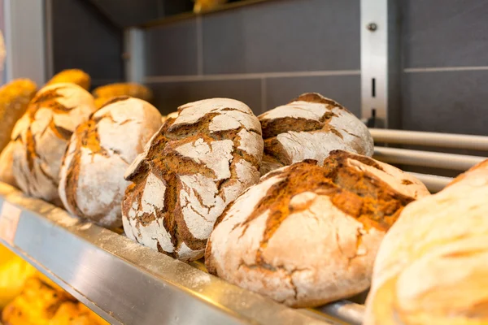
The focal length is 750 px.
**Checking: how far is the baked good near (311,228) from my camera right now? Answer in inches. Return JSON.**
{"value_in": 30.8}

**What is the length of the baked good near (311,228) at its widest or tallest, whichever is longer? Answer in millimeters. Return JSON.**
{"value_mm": 240}

